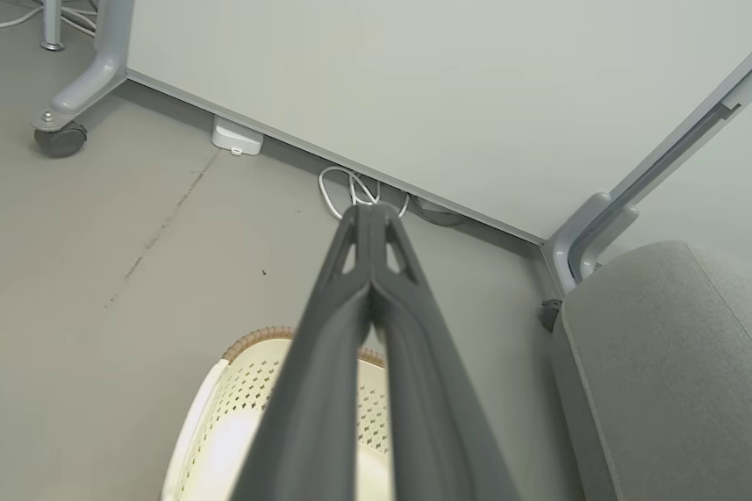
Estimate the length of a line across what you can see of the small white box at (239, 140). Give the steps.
Real size ≈ 9.3 cm
Edges: (213, 130), (260, 149)
Size in the image = sqrt((260 - 213)^2 + (149 - 130)^2) = 51 px
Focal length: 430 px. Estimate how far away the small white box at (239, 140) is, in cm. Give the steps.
Depth = focal length * real size / size in the image = 430 * 9.3 / 51 = 78.4 cm
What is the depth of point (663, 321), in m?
0.544
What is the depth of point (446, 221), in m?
0.956
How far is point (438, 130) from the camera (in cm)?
79.6
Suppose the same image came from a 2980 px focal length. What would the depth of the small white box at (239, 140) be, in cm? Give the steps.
Depth = focal length * real size / size in the image = 2980 * 9.3 / 51 = 543.4 cm
